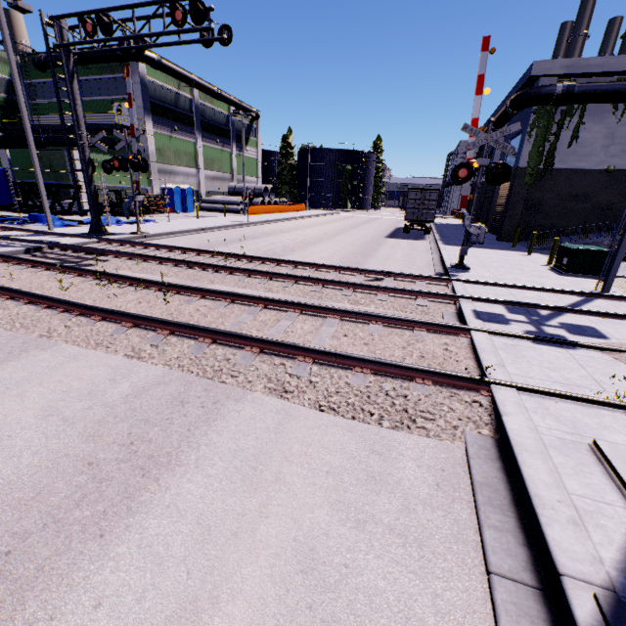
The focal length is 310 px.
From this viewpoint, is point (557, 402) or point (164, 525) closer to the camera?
point (164, 525)

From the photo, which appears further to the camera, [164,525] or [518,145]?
[518,145]

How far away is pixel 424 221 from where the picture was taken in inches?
940

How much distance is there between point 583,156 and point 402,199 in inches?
2105

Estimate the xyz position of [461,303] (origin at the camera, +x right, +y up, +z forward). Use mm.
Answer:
(3787, 237, 8000)

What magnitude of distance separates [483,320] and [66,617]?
758 cm

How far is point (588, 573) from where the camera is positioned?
220 cm

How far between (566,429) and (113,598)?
4.63m

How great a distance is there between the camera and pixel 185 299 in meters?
7.82

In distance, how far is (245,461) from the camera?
3.33m

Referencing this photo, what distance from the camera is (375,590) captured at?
2.29 m

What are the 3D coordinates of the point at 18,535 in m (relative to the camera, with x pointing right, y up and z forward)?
(-2.37, -1.79, 2.52)

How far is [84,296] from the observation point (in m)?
7.65

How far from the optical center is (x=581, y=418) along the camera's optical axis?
3.88 meters

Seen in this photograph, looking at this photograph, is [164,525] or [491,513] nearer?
[164,525]

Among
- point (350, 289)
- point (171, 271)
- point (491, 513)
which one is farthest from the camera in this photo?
point (171, 271)

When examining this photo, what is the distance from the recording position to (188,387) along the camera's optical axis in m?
4.51

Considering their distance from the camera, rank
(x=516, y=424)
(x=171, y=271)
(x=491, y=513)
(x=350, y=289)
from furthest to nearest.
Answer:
(x=171, y=271)
(x=350, y=289)
(x=516, y=424)
(x=491, y=513)

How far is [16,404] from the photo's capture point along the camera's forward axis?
399 cm

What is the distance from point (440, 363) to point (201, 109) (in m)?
45.6

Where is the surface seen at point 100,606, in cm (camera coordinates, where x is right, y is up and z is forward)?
(-144, -199, 212)

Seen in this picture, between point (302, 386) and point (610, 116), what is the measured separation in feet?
88.2

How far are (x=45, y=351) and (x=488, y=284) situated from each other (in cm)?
1131
